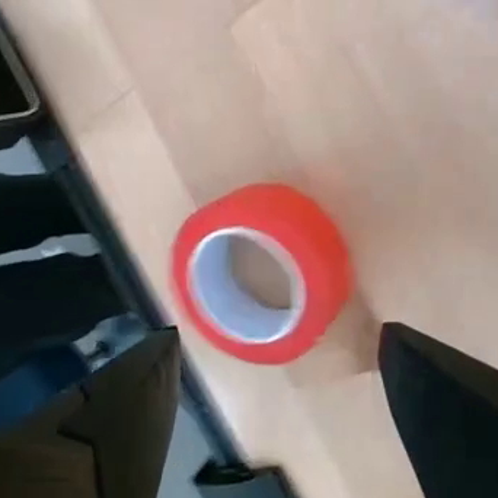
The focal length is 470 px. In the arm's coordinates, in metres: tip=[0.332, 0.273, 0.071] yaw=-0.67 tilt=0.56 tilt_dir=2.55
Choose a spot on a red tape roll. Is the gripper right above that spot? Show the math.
Red tape roll: at (261, 274)
Where the gripper would land: (369, 251)
Offset right in the image ~ -0.040 m
Offset up in the image ~ -0.017 m
Image right, in the arm's axes = (cos(yaw), sin(yaw)) = (cos(-0.67), sin(-0.67)) = (0.784, -0.621)
Image up, in the arm's axes = (-sin(yaw), cos(yaw)) = (0.621, 0.784)
Move = offset right * image right + offset up * image up = -0.040 * (0.784, -0.621) + (-0.017) * (0.621, 0.784) = (-0.042, 0.012) m
Target = tip + move = (0.332, 0.273) + (-0.042, 0.012) = (0.290, 0.285) m
Length of the move = sqrt((-0.042)**2 + 0.012**2) = 0.044 m
Lined up (within 0.02 m)? 0.044 >= 0.02, so no
